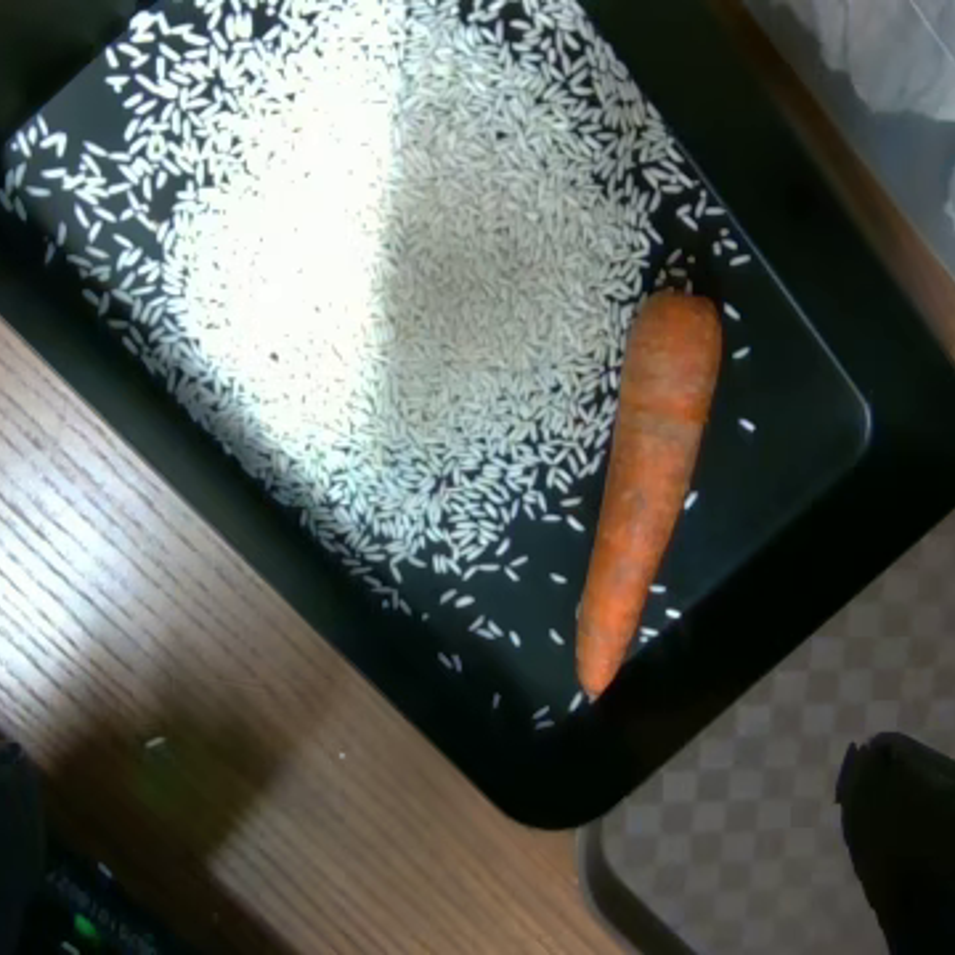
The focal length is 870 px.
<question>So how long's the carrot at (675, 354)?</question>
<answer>~12.8 centimeters</answer>
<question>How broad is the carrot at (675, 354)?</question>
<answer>~2.3 centimeters</answer>
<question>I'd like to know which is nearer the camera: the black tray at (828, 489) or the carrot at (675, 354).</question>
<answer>The carrot</answer>
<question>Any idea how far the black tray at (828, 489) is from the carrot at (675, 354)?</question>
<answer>~8.7 centimeters</answer>
